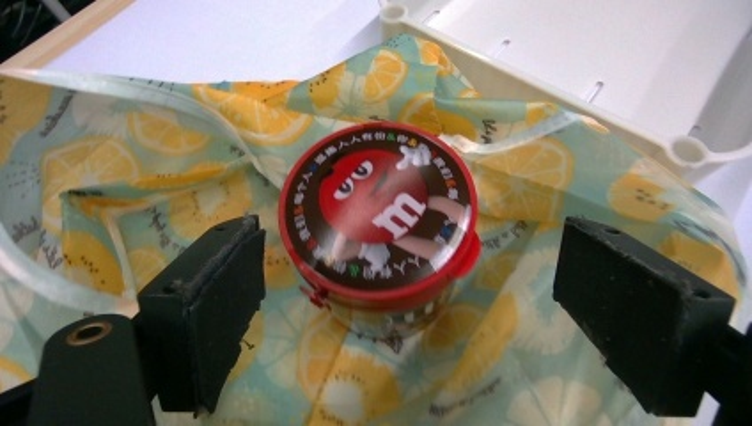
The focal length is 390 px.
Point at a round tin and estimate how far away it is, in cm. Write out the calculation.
Location: (380, 201)
Endpoints: (297, 162), (453, 279)
Span in the image = √((453 - 297)² + (279 - 162)²) = 195 px
Physical span ≈ 6.4 cm
Depth = focal length · physical span / span in the image = 390 · 6.4 / 195 = 12.8 cm
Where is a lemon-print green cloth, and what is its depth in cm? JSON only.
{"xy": [139, 160], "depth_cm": 20.2}
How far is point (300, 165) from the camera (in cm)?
13.1
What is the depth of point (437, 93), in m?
0.180
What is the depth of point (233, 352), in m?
0.080
